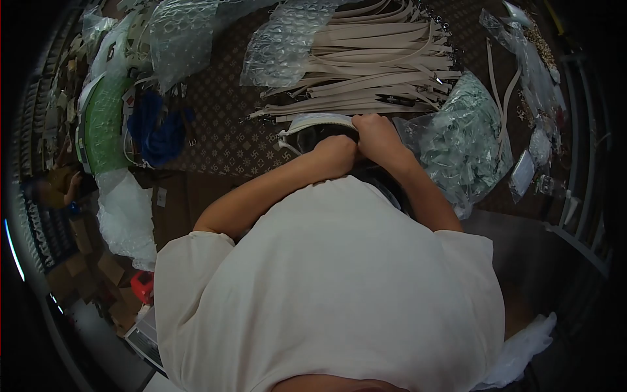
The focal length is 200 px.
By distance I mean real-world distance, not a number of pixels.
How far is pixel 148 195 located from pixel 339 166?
87.9 centimetres

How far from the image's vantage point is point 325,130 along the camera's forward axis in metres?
0.37

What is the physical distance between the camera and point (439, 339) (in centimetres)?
11.4

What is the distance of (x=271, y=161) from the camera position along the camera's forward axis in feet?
1.76

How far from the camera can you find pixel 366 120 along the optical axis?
11.56 inches

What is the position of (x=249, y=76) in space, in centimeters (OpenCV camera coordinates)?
(-16.0, -30.5, 42.4)

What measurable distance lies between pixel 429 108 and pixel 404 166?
0.933 feet

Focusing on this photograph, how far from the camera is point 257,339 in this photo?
4.97 inches

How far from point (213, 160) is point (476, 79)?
0.81m

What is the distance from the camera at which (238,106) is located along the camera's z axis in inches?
20.01

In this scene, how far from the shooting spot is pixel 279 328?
5.14 inches

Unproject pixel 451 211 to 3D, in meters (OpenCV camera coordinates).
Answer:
(0.245, 0.025, 0.292)

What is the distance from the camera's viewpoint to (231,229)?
0.938ft

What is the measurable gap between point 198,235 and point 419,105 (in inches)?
21.53

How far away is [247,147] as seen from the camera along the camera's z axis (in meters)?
0.54

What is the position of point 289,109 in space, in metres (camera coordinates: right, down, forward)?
(-0.061, -0.225, 0.484)
